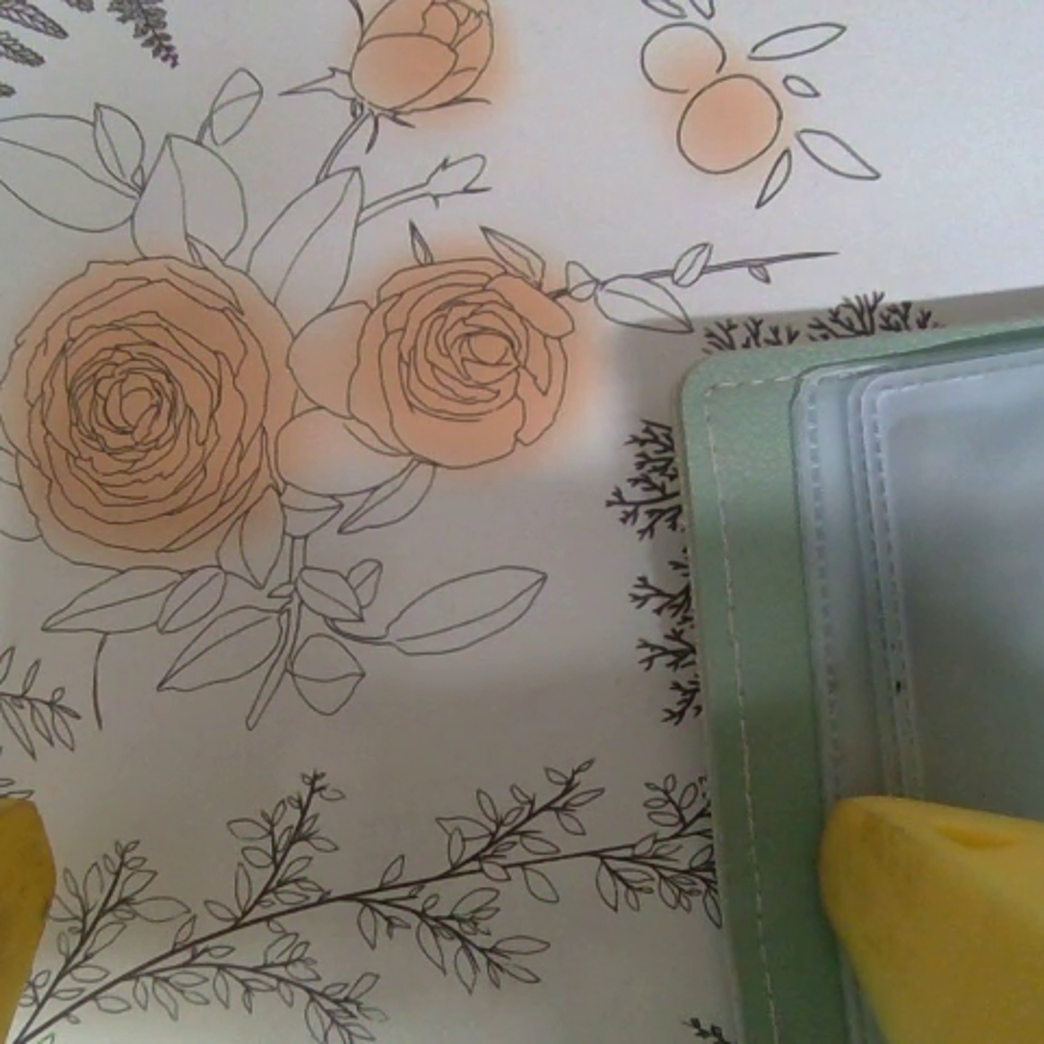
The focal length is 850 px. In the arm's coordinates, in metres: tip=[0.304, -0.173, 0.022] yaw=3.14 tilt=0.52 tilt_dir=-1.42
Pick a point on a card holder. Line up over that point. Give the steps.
Card holder: at (936, 629)
Going straight down, the gripper lands at: (473, 811)
Gap right in the image: about 0.051 m
Gap up in the image: about 0.021 m
Image right, in the arm's axes = (cos(yaw), sin(yaw)) = (cos(3.14), sin(3.14)) = (-1.000, 0.002)
Image up, in the arm's axes = (-sin(yaw), cos(yaw)) = (-0.002, -1.000)
Move = gap right * image right + gap up * image up = 0.051 * (-1.000, 0.002) + 0.021 * (-0.002, -1.000) = (-0.051, -0.021) m
Goal = tip + move = (0.304, -0.173) + (-0.051, -0.021) = (0.253, -0.194) m
Distance to move = sqrt((-0.051)^2 + (-0.021)^2) = 0.055 m
Lined up before the move (within 0.02 m)? 0.055 >= 0.02, so no
